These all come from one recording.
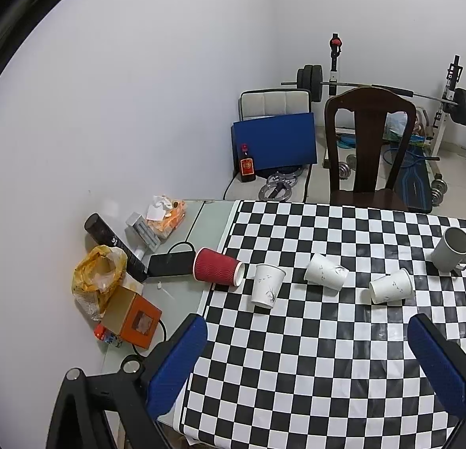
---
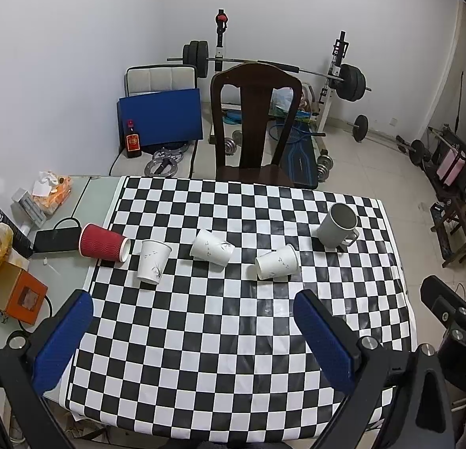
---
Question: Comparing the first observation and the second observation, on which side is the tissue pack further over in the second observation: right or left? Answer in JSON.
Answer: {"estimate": "left"}

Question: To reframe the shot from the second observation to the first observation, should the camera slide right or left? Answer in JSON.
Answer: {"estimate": "left"}

